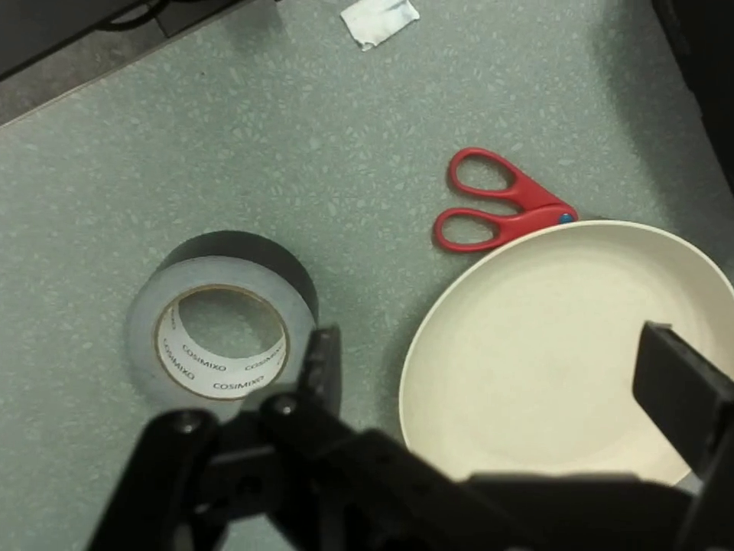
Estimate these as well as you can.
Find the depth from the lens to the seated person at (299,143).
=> This photo doesn't show any seated person.
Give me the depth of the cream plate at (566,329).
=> 0.410m.
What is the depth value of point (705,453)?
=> 0.126m.
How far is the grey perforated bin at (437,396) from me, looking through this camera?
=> I can't find the grey perforated bin in this picture.
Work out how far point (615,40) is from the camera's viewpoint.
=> 0.345m.
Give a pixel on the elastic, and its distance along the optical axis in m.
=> This photo doesn't show any elastic.
